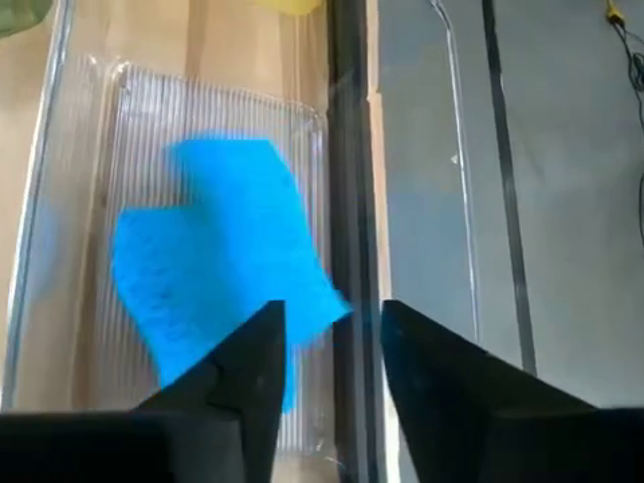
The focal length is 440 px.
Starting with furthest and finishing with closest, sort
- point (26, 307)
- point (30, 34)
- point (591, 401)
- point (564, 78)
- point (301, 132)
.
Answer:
point (564, 78) → point (591, 401) → point (301, 132) → point (30, 34) → point (26, 307)

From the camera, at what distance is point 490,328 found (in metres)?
1.535

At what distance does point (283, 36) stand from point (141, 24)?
8.8cm

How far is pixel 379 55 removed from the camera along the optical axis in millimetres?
288

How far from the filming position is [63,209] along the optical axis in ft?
0.643

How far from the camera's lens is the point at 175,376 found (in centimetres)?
18.3

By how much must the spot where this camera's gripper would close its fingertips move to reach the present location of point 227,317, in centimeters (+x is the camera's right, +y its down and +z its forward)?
(-4.8, 1.6, 8.8)

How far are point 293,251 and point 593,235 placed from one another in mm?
2137

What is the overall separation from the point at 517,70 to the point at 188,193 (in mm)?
2101

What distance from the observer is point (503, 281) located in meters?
1.624

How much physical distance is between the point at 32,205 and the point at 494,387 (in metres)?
0.204

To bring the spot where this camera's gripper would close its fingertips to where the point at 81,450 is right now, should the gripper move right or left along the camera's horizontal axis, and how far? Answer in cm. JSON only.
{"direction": "left", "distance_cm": 2.4}

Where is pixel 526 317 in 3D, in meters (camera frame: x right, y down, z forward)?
(0.751, 0.280, 1.643)

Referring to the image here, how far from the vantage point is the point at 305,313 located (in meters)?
0.209

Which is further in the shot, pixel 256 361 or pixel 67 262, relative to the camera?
pixel 67 262

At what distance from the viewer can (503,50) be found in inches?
76.48

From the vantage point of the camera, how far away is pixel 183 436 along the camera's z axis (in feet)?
0.117

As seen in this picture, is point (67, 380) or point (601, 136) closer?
point (67, 380)

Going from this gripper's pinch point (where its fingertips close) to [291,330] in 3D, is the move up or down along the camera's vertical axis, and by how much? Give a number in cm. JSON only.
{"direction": "down", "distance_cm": 2.3}

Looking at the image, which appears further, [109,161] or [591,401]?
[591,401]

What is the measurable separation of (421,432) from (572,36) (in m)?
2.740

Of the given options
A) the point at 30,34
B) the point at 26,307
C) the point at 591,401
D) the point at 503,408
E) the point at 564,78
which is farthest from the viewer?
the point at 564,78

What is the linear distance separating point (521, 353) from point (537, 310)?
19.7 centimetres

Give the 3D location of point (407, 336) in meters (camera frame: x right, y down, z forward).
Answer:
(0.016, 0.018, 0.086)

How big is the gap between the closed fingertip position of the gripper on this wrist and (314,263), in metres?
0.111

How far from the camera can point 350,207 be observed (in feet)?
0.874

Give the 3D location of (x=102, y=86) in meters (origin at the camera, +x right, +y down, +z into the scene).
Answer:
(-0.113, -0.080, 0.217)
